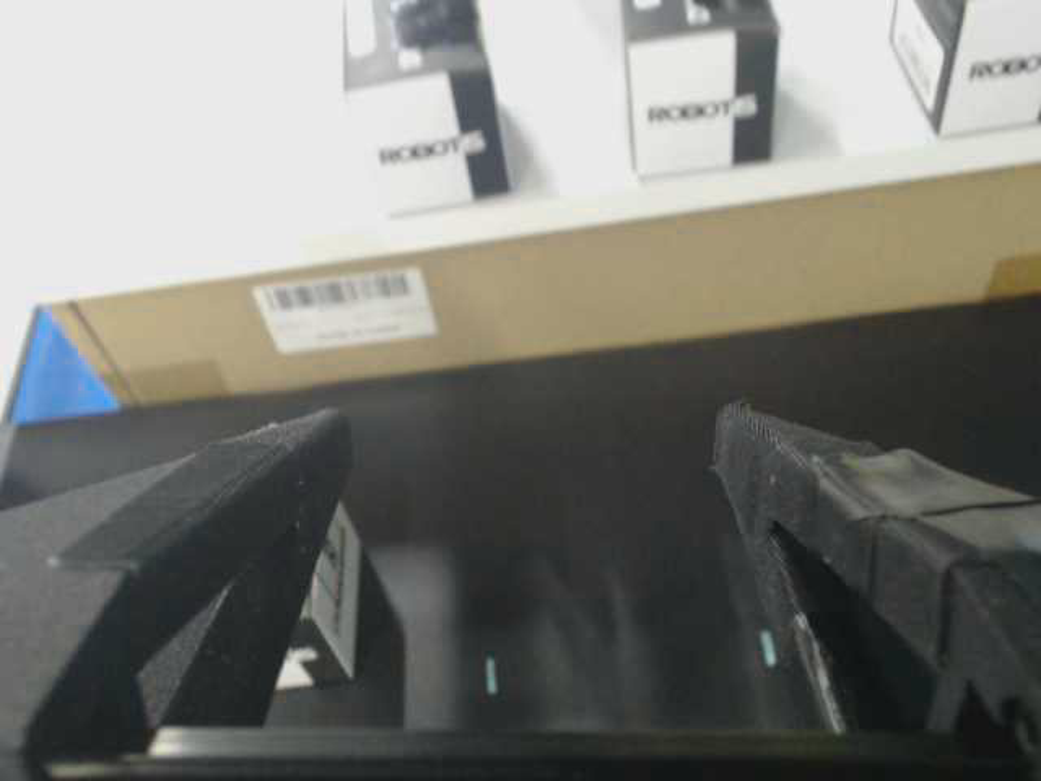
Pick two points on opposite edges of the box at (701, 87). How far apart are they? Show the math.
Real size ≈ 4.7 cm
Opposite edges: (630, 87), (775, 87)
Apparent size = 775 − 630 = 145 px
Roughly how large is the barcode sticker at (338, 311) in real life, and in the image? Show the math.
Real size ≈ 6.8 cm
Opposite edges: (265, 320), (428, 301)
Apparent size = √((428 − 265)² + (320 − 301)²) = 164 px
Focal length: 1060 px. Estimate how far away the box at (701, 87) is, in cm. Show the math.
Distance from the camera = focal length × real size ÷ apparent size = 1060 × 4.7 ÷ 145 = 34.4 cm
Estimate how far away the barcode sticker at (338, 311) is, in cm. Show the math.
Distance from the camera = focal length × real size ÷ apparent size = 1060 × 6.8 ÷ 164 = 44.0 cm
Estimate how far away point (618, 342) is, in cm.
45.8
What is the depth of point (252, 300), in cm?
42.5
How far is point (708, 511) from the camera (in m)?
0.402
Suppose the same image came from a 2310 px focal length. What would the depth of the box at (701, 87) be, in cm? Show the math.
Distance from the camera = focal length × real size ÷ apparent size = 2310 × 4.7 ÷ 145 = 74.9 cm
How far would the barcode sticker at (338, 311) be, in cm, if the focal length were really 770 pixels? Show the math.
Distance from the camera = focal length × real size ÷ apparent size = 770 × 6.8 ÷ 164 = 31.9 cm
